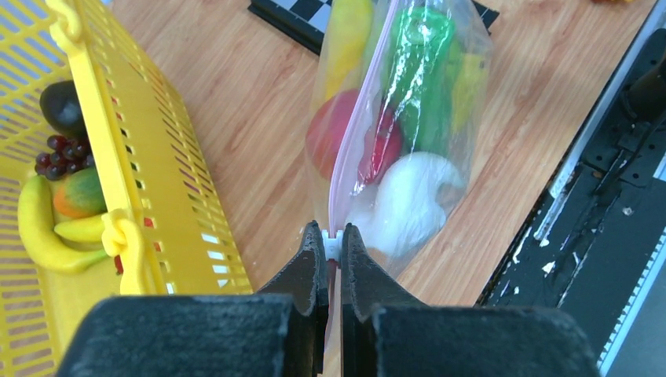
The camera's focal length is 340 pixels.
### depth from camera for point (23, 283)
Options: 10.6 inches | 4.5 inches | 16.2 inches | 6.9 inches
16.2 inches

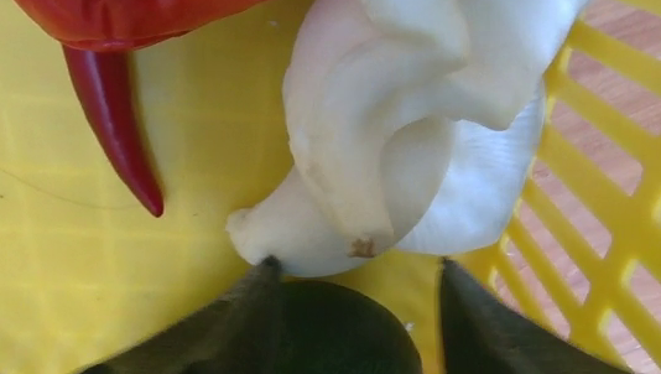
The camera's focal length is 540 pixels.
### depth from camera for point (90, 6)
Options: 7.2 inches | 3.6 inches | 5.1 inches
3.6 inches

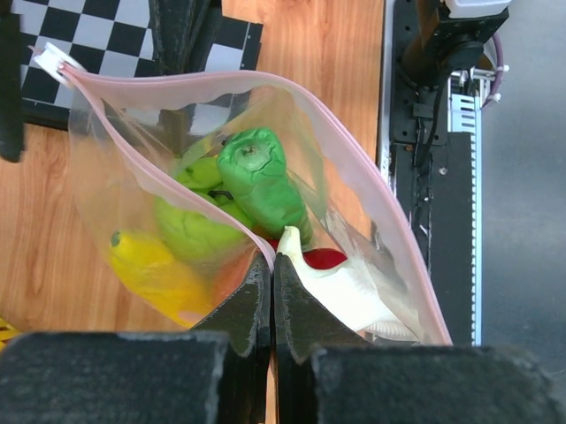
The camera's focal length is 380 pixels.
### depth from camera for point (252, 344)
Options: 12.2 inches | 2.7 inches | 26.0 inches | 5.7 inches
2.7 inches

